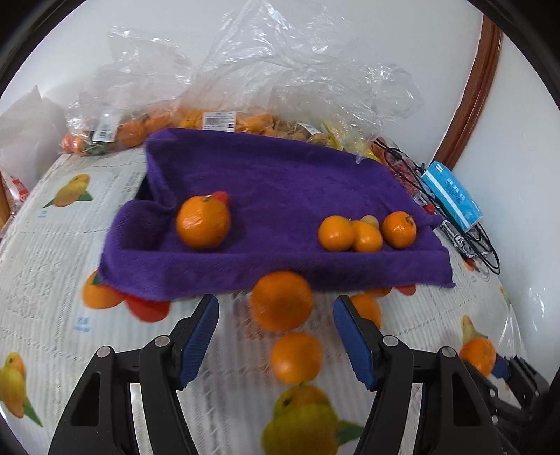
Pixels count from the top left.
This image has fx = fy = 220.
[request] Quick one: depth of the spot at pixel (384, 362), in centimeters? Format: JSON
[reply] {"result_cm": 6.5}
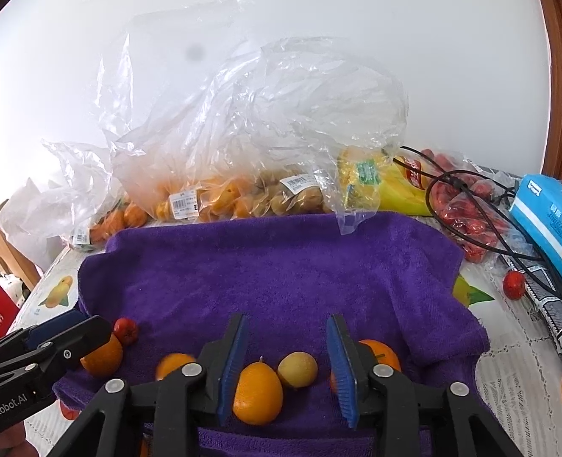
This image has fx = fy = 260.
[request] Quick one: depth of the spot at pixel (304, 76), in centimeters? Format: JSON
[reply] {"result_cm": 19.7}
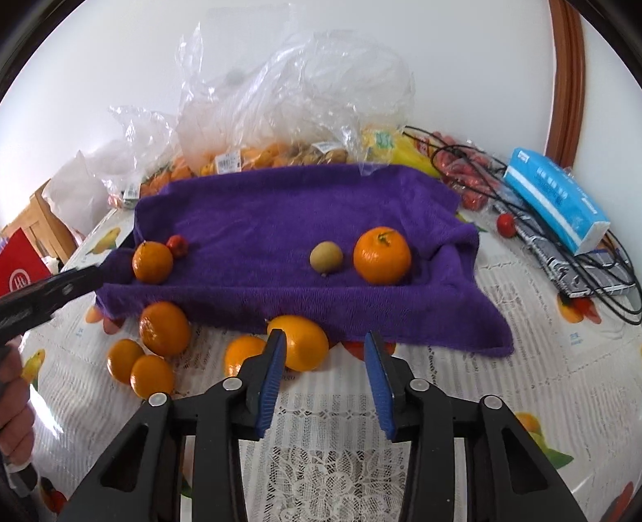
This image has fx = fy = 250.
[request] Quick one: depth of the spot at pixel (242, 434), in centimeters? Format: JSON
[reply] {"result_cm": 6.3}
